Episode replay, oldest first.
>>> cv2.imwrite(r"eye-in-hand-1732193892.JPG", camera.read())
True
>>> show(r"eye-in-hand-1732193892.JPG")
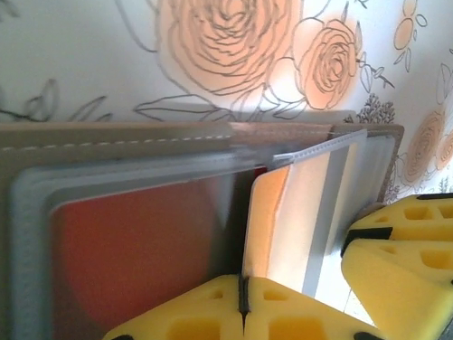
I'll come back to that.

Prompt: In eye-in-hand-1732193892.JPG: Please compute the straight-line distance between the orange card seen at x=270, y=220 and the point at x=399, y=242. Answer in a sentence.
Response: distance from the orange card seen at x=270, y=220 to the point at x=399, y=242 is roughly 2.1 inches

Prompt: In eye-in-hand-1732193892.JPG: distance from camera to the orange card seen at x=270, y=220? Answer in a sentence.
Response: In camera coordinates, the orange card seen at x=270, y=220 has a depth of 4.1 inches.

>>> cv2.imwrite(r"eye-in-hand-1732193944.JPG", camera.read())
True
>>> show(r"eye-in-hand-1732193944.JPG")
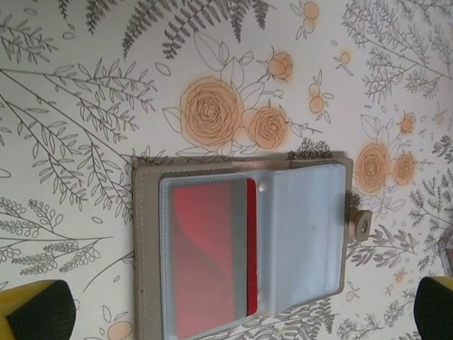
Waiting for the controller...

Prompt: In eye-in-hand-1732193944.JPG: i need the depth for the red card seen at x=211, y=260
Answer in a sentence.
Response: From the lens, the red card seen at x=211, y=260 is about 7.9 inches away.

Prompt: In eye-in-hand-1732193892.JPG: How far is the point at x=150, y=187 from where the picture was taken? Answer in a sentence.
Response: The point at x=150, y=187 has a depth from the camera of 3.1 inches.

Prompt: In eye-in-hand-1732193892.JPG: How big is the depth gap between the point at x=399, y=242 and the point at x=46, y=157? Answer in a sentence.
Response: The depth of the point at x=399, y=242 exceeds that of the point at x=46, y=157 by 2.4 inches.

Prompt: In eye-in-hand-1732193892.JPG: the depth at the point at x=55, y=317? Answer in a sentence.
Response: The point at x=55, y=317 sits 2.9 inches from the camera.

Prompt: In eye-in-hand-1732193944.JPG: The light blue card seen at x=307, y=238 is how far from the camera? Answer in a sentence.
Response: The distance from the camera to the light blue card seen at x=307, y=238 comes out to 9.0 inches.

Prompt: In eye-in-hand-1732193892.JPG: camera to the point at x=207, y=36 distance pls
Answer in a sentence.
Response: The range from the camera to the point at x=207, y=36 is 2.9 inches.

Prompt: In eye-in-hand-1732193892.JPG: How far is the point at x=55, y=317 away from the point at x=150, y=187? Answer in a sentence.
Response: From the point at x=55, y=317 to the point at x=150, y=187 it is 1.3 inches.

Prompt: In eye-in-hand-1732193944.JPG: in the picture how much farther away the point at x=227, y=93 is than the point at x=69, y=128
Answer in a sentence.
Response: Behind the point at x=69, y=128, at a greater camera distance, sits the point at x=227, y=93, by 1.5 inches.

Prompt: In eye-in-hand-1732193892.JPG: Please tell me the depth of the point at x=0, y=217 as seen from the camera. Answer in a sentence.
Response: The point at x=0, y=217 appears at a camera distance of 2.4 inches.

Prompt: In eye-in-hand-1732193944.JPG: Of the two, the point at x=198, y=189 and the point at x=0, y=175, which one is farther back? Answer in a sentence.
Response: Ranking the point at x=198, y=189 and the point at x=0, y=175 by depth, the farther comes out as the point at x=198, y=189.

